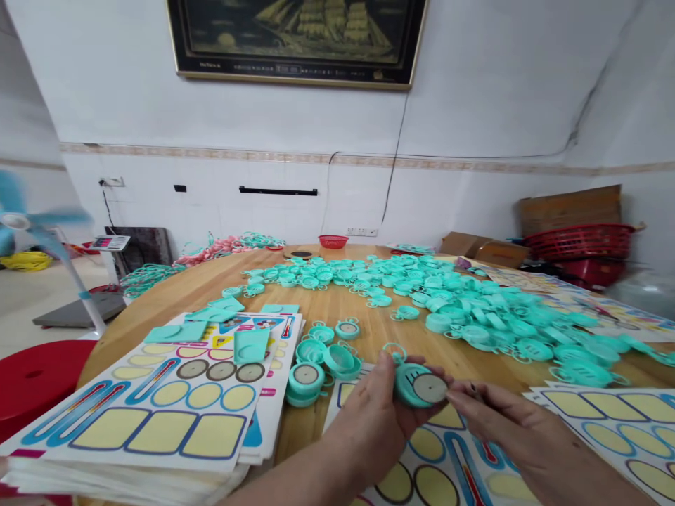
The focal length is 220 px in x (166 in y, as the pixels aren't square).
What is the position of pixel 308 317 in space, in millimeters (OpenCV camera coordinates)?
(-64, 190, 477)

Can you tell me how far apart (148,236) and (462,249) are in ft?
7.92

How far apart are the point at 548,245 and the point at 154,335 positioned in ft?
7.24

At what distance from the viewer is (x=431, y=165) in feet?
5.26

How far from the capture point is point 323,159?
1.52 metres

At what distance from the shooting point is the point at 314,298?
0.57 metres

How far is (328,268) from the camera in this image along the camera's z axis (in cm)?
71.9

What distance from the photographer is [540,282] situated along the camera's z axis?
86.0cm

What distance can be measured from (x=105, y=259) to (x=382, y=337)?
231.8cm

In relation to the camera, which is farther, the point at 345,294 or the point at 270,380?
the point at 345,294

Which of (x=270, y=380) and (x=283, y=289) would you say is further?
(x=283, y=289)

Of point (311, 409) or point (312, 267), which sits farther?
point (312, 267)

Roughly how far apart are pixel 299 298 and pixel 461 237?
1.60m

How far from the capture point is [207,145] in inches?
54.71

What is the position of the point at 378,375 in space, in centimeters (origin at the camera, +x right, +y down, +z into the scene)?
(4.0, 16.1, 21.6)

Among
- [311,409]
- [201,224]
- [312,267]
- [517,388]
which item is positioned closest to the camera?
[311,409]

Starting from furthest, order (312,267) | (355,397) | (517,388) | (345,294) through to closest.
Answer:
(312,267) > (345,294) > (517,388) > (355,397)

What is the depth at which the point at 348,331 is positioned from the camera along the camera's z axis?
1.380 ft

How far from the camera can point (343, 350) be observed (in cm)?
33.9

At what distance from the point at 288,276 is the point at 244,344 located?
0.34m

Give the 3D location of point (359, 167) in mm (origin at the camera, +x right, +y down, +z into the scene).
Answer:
(147, -775, 1559)

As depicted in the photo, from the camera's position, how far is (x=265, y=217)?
1.61 metres

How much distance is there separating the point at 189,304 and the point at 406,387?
501 millimetres
